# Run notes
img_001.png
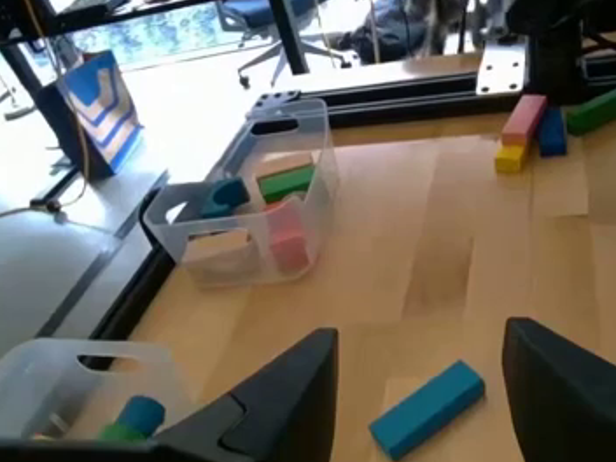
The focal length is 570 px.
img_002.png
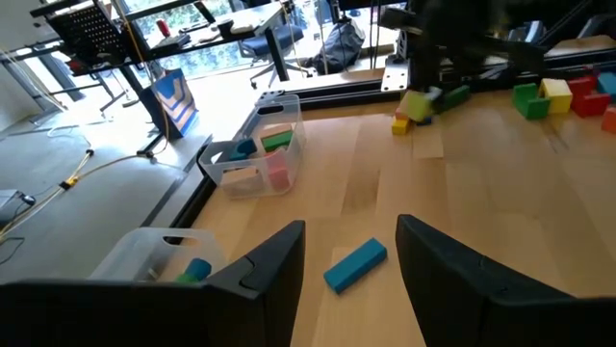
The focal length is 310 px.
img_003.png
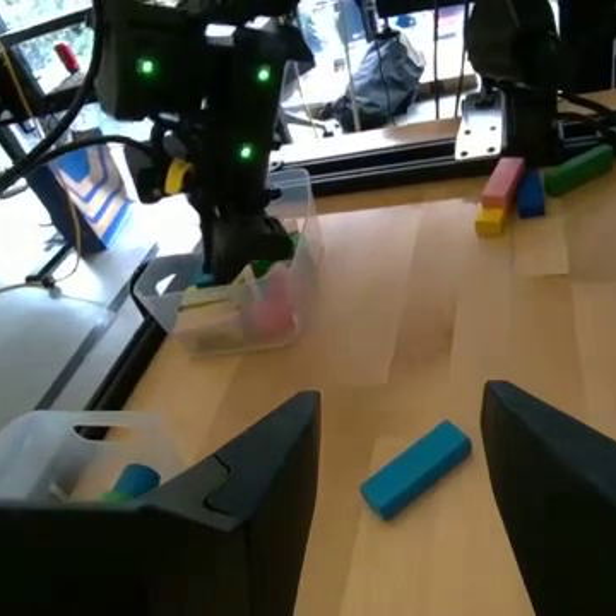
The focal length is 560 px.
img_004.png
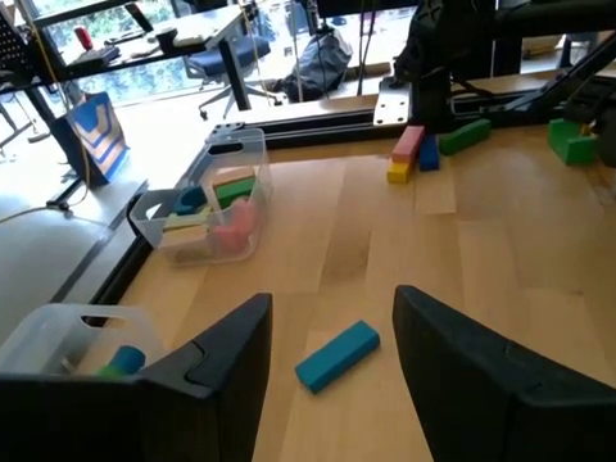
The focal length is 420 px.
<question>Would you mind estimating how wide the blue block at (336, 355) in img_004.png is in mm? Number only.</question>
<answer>30</answer>
